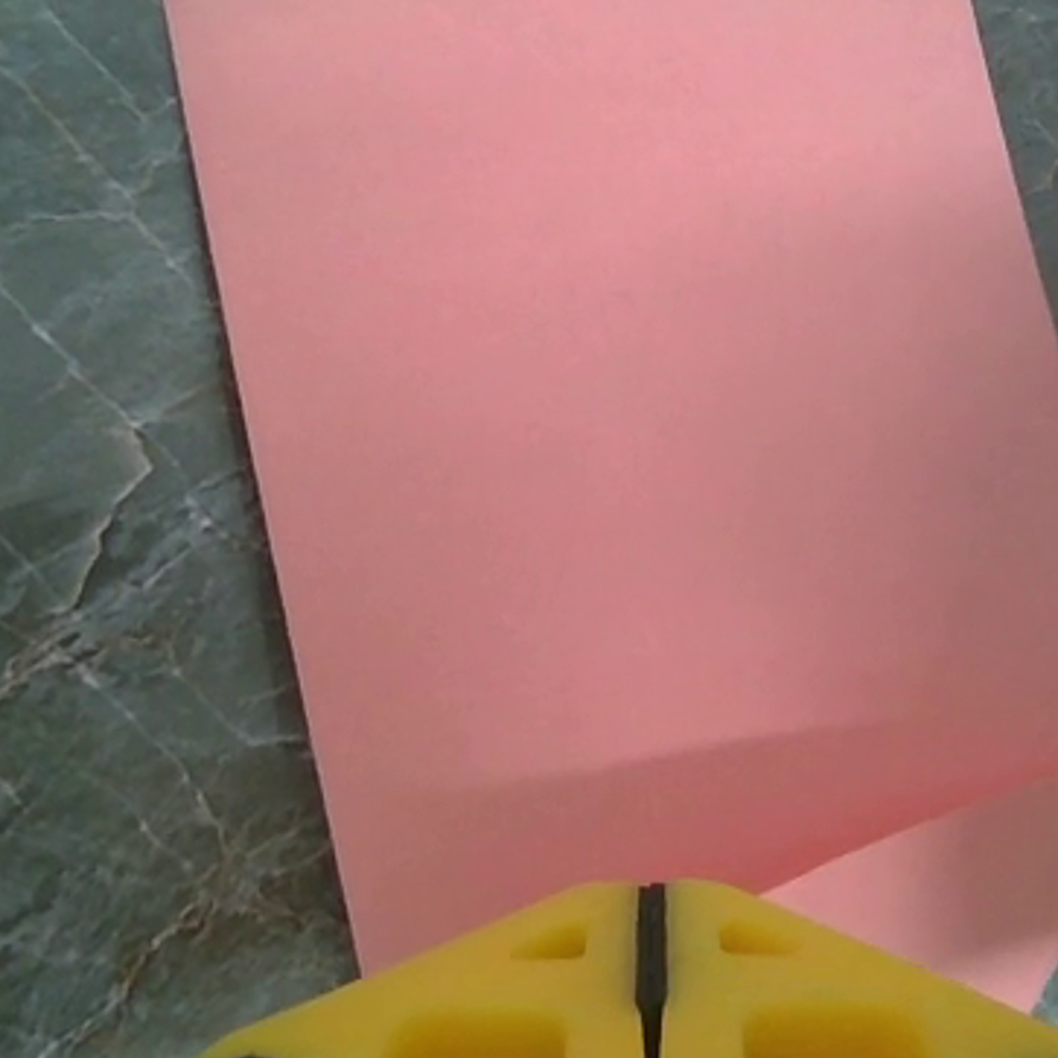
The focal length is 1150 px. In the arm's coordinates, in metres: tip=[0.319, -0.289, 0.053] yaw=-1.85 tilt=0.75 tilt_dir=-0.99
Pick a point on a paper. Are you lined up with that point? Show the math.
Paper: at (654, 371)
Going straight down, the gripper lands at: (486, 866)
Gap right in the picture ~ 0.021 m
Gap up in the picture ~ 0.056 m
Picture right, in the arm's axes = (cos(yaw), sin(yaw)) = (cos(-1.85), sin(-1.85)) = (-0.276, -0.961)
Picture up, in the arm's axes = (-sin(yaw), cos(yaw)) = (0.961, -0.276)
Move = gap right * picture right + gap up * picture up = 0.021 * (-0.276, -0.961) + 0.056 * (0.961, -0.276) = (0.048, -0.036) m
Goal = tip + move = (0.319, -0.289) + (0.048, -0.036) = (0.367, -0.325) m
Length of the move = sqrt(0.048**2 + (-0.036)**2) = 0.060 m
Lined up (within 0.02 m)? 0.060 >= 0.02, so no
